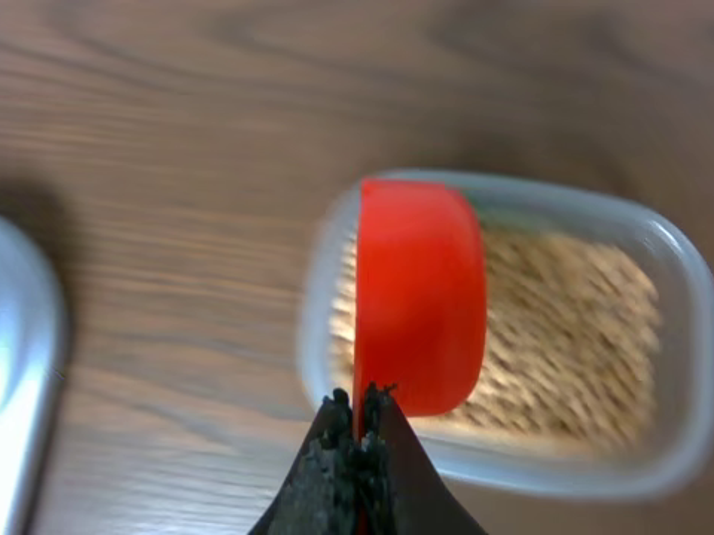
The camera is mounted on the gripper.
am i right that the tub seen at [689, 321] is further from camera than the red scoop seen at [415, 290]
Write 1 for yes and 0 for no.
1

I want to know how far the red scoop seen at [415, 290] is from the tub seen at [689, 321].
15.5 centimetres.

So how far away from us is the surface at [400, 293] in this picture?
10.6 centimetres.

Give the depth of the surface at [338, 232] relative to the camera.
19.8 centimetres.

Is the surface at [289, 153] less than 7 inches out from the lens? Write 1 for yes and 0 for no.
0

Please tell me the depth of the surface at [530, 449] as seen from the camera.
20.3 centimetres.

